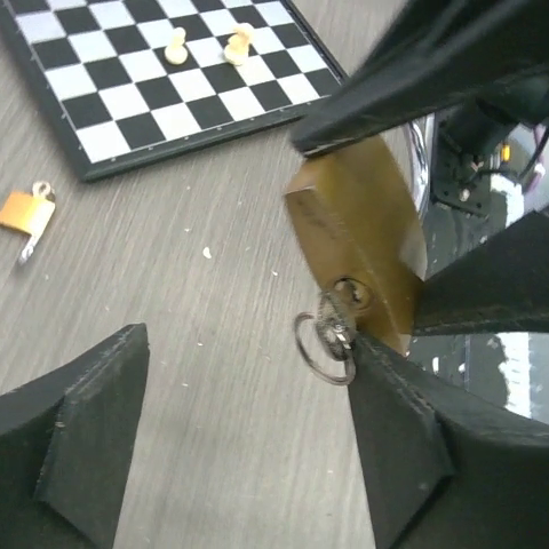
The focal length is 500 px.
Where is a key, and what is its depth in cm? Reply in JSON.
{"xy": [26, 212], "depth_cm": 39.3}
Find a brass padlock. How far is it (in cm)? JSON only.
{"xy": [349, 205], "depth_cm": 12.9}
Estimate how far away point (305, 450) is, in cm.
38.4
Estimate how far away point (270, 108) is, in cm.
49.8
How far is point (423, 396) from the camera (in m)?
0.090
